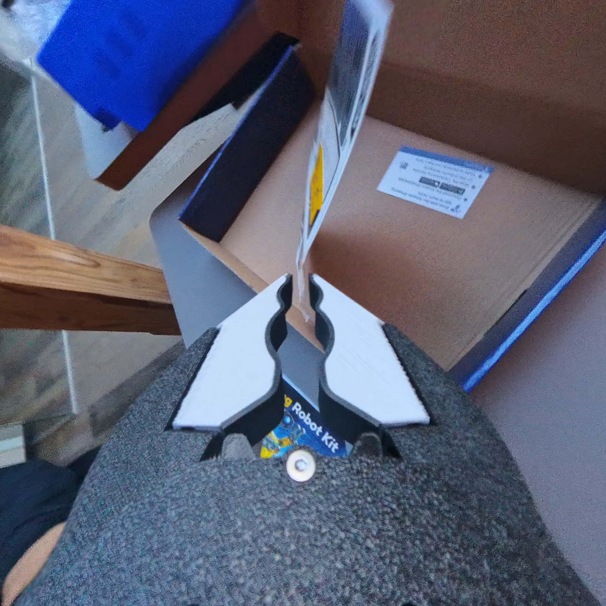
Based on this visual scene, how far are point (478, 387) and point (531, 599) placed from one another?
20.9 cm

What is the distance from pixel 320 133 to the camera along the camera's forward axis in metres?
0.17

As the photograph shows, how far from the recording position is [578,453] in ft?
0.60

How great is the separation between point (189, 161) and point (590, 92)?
1.71 meters

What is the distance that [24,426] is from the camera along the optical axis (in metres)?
1.77

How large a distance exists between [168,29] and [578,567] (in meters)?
0.58

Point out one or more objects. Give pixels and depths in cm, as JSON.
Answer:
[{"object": "white printed card", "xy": [436, 182], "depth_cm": 24.3}, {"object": "open cardboard box", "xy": [410, 262], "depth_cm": 24.3}, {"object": "wooden rail", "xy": [82, 278], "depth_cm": 65.5}, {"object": "thin printed booklet", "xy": [341, 131], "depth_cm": 12.4}]

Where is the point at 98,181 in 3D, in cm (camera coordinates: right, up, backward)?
(-29.4, 17.6, -36.6)

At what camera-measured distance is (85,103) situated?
27.4 centimetres

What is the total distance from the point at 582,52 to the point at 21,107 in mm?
4790

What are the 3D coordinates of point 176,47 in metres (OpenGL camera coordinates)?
(-0.139, 0.280, -0.279)

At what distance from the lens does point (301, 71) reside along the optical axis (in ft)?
0.93

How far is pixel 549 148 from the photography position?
18.8 centimetres

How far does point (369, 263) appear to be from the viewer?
0.26 meters

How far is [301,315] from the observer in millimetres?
263

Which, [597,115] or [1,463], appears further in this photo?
[1,463]

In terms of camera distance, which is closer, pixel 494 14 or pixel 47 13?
pixel 494 14

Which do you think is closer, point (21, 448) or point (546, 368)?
point (546, 368)
